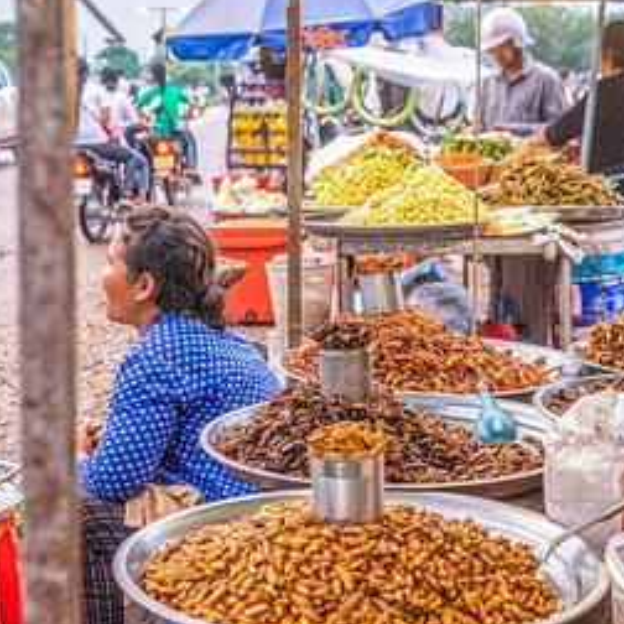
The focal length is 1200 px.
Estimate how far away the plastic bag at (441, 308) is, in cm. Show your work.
Opposite edges: (410, 290), (472, 330)
Physical span ≈ 33.4 cm
Apparent span = √((472 - 410)² + (330 - 290)²) = 74 px
Distance = focal length × physical span / apparent span = 1200 × 33.4 / 74 = 541.6 cm
